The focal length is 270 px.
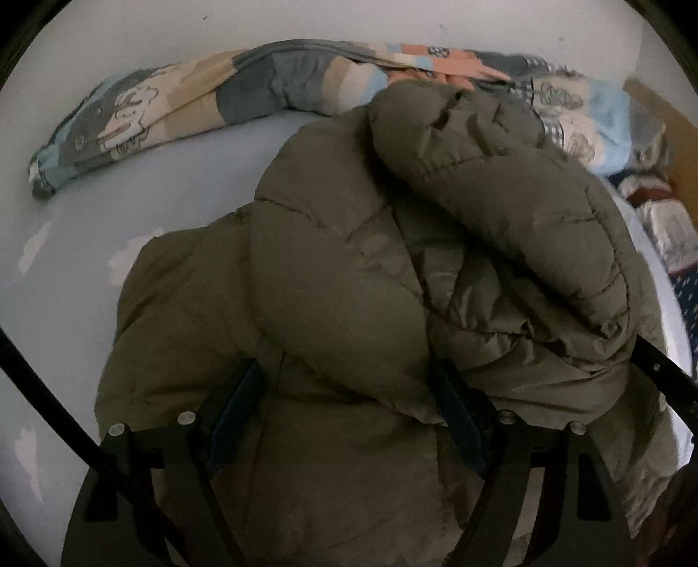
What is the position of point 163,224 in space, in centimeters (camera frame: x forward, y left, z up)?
(24.3, 20.6, 7.5)

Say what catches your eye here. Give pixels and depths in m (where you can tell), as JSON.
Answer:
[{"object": "light-blue sheet", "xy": [87, 271]}, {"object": "rolled patchwork quilt", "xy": [262, 96], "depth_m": 0.339}, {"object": "olive puffer jacket", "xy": [332, 305], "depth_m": 0.101}]

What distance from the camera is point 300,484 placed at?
0.08 metres

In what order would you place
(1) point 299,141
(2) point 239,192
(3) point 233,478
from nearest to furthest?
(3) point 233,478, (1) point 299,141, (2) point 239,192

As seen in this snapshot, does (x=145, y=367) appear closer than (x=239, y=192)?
Yes

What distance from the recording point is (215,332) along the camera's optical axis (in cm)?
11.2

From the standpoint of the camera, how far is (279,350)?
0.11 meters

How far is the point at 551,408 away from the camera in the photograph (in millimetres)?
84

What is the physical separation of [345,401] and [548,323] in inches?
3.51

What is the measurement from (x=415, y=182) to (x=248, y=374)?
0.10 metres

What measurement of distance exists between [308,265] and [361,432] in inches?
2.73

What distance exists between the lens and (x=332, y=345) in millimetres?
99

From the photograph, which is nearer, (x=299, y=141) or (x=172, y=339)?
(x=172, y=339)

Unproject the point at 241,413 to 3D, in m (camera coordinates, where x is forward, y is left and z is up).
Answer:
(0.083, 0.037, -0.043)

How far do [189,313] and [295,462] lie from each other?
84mm

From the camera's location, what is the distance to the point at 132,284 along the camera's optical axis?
5.08 inches

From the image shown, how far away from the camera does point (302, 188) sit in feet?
0.40

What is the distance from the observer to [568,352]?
0.269ft
